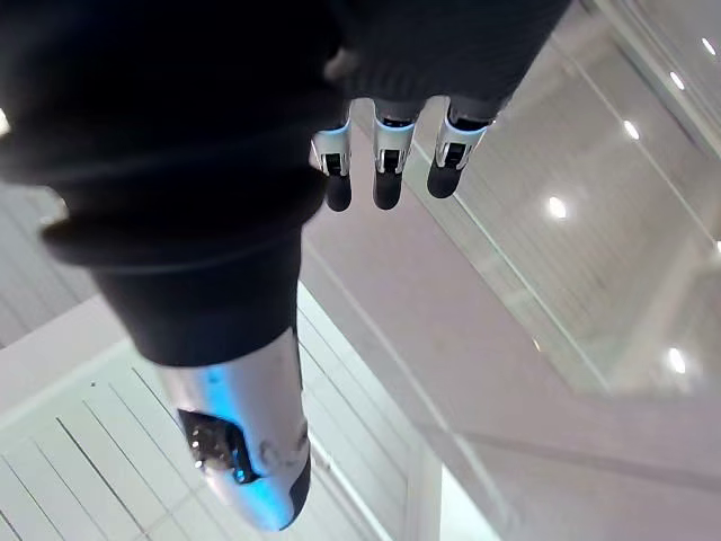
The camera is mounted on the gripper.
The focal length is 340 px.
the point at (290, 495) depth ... 3 inches
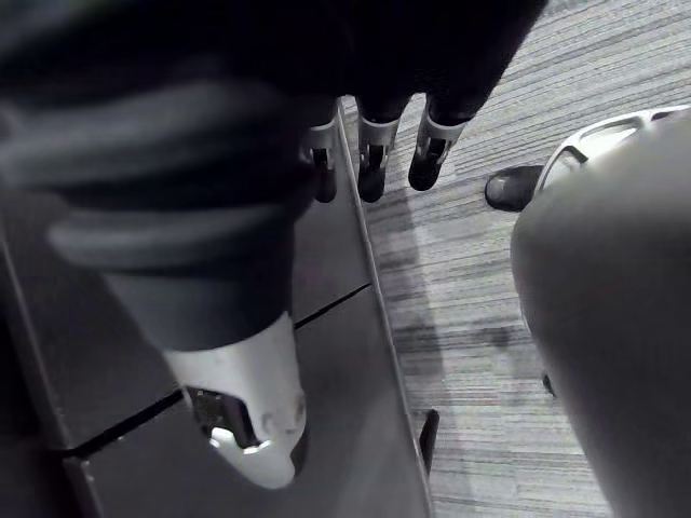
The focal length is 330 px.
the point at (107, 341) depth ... 5 inches
